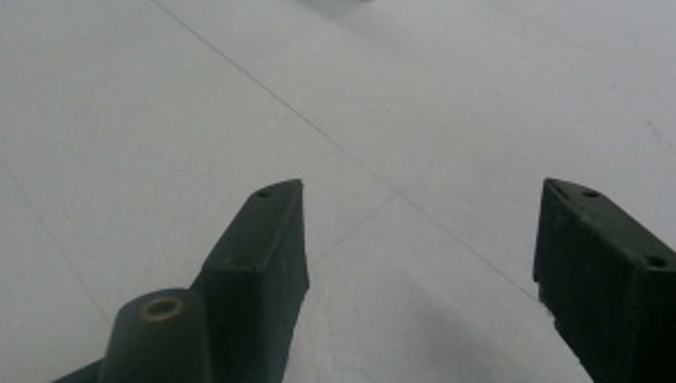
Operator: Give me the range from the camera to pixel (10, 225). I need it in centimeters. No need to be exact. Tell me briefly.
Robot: 18 cm, roughly.
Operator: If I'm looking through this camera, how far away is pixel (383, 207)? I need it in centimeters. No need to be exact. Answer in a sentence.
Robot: I'd estimate 16 cm.
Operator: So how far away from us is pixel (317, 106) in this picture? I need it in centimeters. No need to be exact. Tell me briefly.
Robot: Depth: 20 cm.
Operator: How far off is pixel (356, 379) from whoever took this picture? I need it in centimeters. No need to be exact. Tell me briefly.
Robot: 13 cm or so.
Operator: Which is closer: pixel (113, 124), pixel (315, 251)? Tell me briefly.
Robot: pixel (315, 251)
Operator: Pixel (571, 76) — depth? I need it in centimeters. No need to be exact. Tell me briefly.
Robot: Close to 19 cm.
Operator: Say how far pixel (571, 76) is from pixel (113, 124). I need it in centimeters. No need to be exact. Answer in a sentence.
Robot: It comes to 18 cm.
